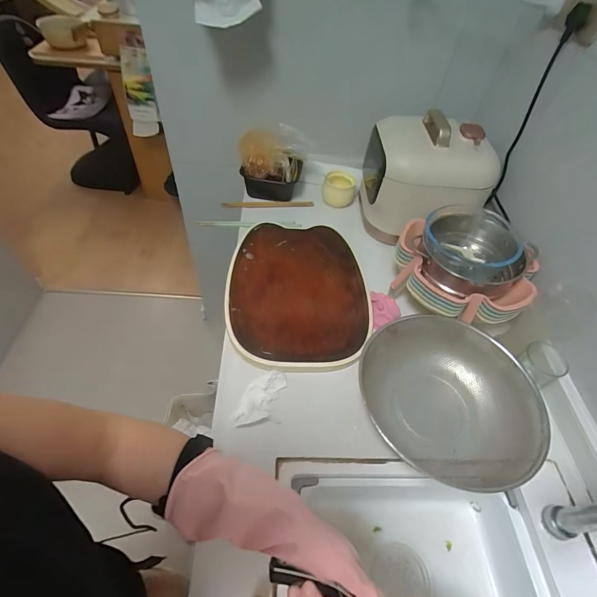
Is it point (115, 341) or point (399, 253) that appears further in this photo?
point (115, 341)

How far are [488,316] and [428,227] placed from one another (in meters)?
0.197

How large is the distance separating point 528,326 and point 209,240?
133.1cm

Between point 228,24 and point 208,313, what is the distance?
115.5cm

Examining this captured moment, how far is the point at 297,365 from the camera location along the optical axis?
60.0 cm

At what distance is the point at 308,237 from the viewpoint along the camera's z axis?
81.4cm

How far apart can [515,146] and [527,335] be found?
1.318 feet

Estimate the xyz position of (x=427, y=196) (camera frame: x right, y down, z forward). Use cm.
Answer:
(27.1, -21.3, 71.6)

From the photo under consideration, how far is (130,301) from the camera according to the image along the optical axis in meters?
1.653

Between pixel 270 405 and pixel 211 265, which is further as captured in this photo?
pixel 211 265

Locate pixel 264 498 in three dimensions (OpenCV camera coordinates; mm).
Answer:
(-35, 203, 349)

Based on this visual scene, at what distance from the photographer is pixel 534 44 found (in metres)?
0.731

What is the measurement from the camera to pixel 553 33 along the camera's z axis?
691 millimetres

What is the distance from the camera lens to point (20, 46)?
1563 mm

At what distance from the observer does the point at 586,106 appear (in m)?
0.630

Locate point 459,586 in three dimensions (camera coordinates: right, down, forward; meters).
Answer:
(0.260, 0.463, 0.550)

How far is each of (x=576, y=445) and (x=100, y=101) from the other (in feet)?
7.661

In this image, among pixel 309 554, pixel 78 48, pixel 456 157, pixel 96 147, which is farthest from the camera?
pixel 96 147

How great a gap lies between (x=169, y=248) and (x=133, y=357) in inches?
22.96

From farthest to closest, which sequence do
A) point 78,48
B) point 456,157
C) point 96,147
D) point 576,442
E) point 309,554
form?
point 96,147
point 78,48
point 456,157
point 576,442
point 309,554

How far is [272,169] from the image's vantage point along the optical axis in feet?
2.935

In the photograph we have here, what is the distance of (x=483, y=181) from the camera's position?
2.294 ft

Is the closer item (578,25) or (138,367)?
(578,25)
